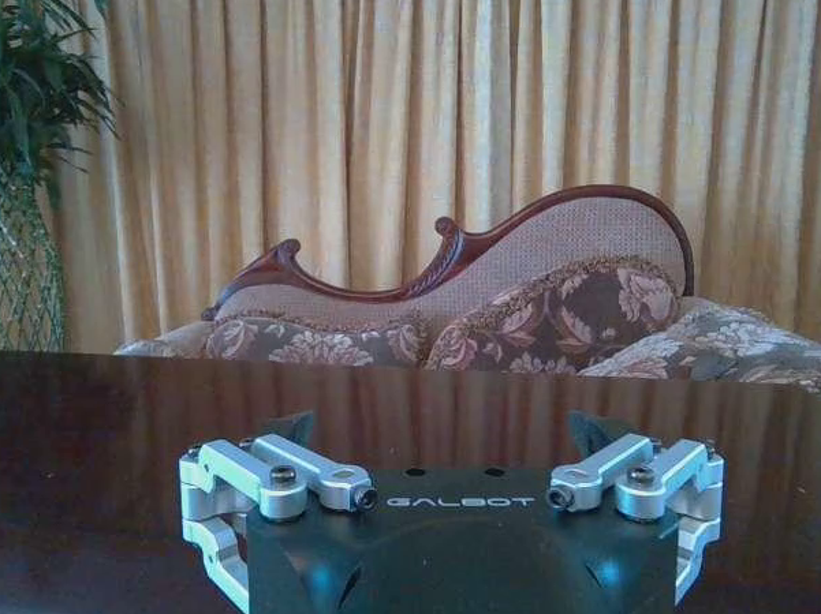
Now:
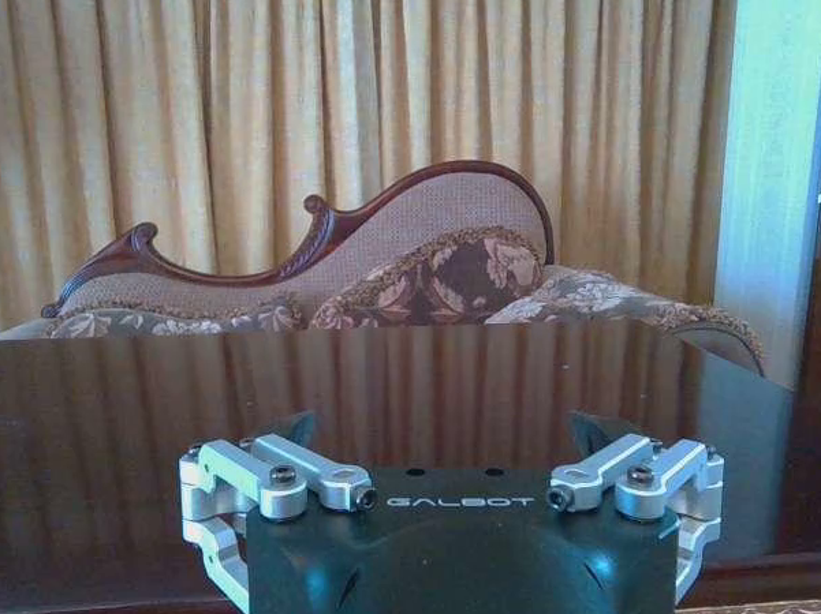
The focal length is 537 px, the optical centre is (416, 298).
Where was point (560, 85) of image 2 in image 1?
[710, 101]
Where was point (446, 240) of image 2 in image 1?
[576, 268]
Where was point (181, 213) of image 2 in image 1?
[320, 228]
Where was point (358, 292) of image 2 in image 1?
[484, 316]
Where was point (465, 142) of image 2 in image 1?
[600, 165]
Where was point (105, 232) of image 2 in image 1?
[256, 245]
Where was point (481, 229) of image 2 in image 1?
[614, 258]
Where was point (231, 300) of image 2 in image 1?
[362, 315]
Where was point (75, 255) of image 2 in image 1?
[230, 264]
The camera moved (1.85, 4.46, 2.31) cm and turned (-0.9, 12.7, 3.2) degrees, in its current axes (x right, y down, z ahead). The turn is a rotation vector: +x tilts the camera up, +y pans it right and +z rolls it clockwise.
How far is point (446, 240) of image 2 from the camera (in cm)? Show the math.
In image 1: (576, 268)
Lens distortion: small
Without the rotation = (576, 268) rotated by (0.9, -12.7, -3.2) degrees = (451, 256)
Disparity in y = 256 - 240 = 16 px
Pixels from centre = 256 - 298 = -42 px
Depth = (focal length × move down - pixels from centre × move ahead) / disparity = (537 × 4.46 - (-42) × 2.31) / 16 = (2395.02 - (-97.02)) / 16 = 2492.04 / 16 = 155.8 cm
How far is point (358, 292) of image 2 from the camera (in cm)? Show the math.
In image 1: (484, 316)
Lens distortion: small
Without the rotation = (484, 316) rotated by (0.9, -12.7, -3.2) degrees = (365, 307)
Disparity in y = 307 - 292 = 15 px
Pixels from centre = 307 - 298 = 9 px
Depth = (focal length × move down - pixels from centre × move ahead) / disparity = (537 × 4.46 - 9 × 2.31) / 15 = (2395.02 - 20.79) / 15 = 2374.23 / 15 = 158.3 cm
